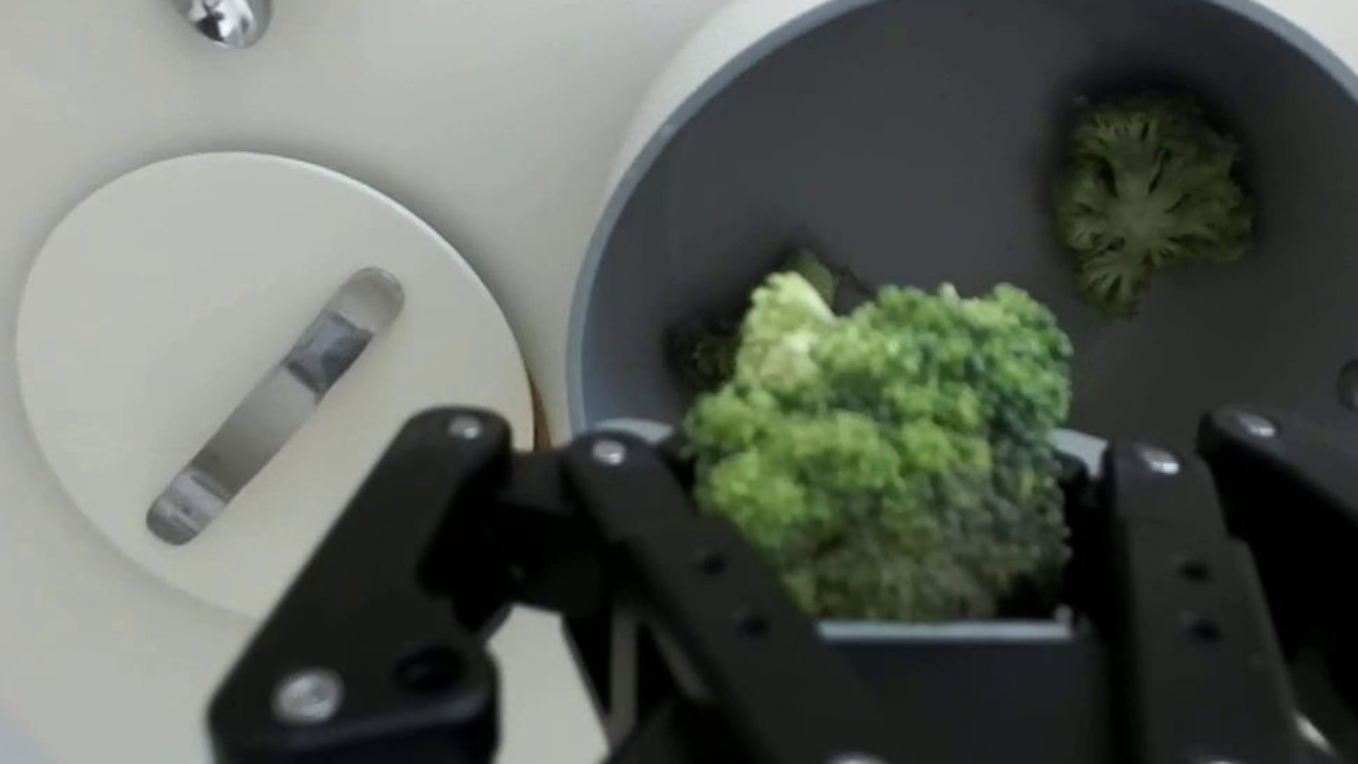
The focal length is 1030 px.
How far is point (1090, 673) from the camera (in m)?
0.088
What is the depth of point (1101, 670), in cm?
8.7
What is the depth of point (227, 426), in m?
0.378
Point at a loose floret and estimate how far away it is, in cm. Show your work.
Pixel: (1151, 202)
Edge pixels: (1112, 98), (1175, 264)
Size in pixels = √((1175 - 1112)² + (264 - 98)²) = 178 px
True size ≈ 5.8 cm
Depth = focal length · true size / size in pixels = 1030 · 5.8 / 178 = 33.6 cm
